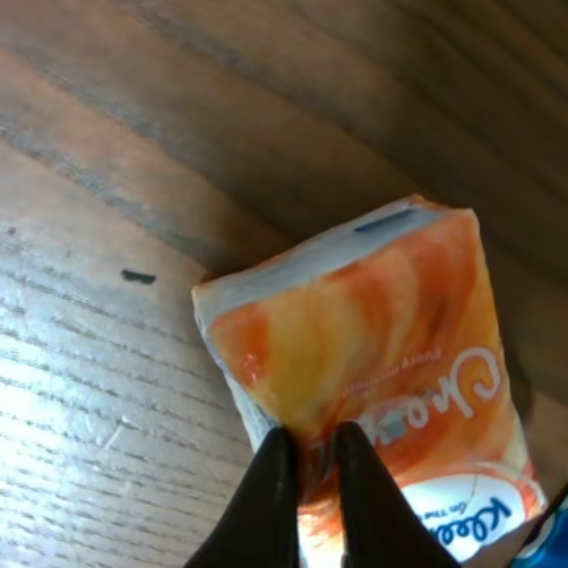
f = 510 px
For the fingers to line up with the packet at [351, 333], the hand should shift 0.009 metres to the right.
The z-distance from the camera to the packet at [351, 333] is 0.090 metres.
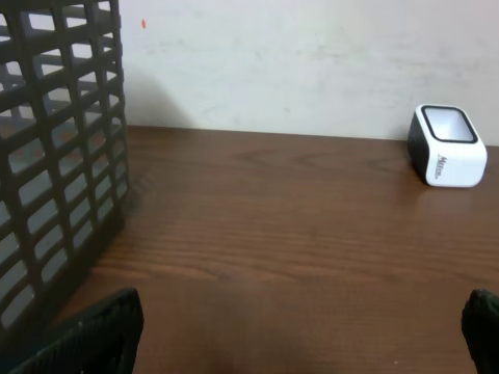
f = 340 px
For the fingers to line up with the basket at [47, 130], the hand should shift 0.159 metres to the left.
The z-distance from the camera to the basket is 0.211 metres.
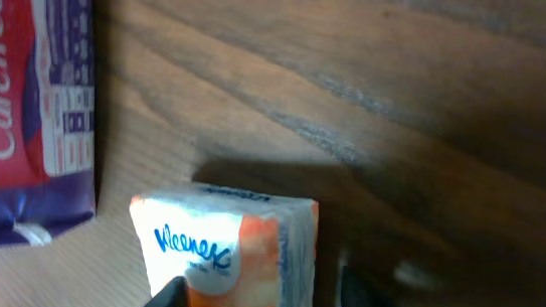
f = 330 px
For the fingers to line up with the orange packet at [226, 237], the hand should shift 0.007 metres to the left.
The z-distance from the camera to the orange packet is 0.080 metres.
